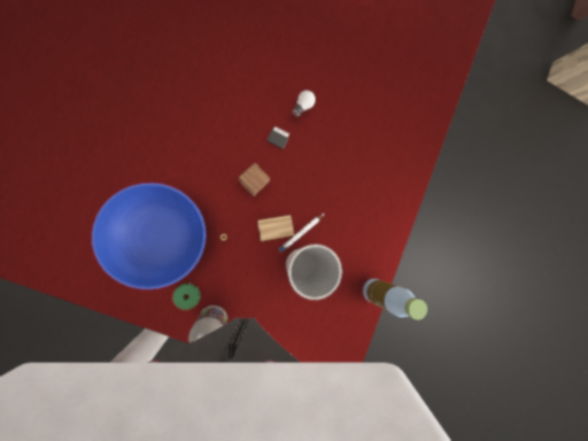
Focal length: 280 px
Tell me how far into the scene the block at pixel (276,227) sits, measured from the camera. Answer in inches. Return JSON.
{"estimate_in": 20.4}
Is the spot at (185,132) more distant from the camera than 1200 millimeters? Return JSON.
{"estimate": false}
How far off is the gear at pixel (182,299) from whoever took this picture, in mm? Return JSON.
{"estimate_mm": 492}
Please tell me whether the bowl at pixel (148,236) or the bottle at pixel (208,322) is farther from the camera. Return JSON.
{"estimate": "bowl"}
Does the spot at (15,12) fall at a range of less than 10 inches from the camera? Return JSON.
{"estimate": false}
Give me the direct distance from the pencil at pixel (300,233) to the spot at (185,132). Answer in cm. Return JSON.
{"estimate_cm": 28.3}
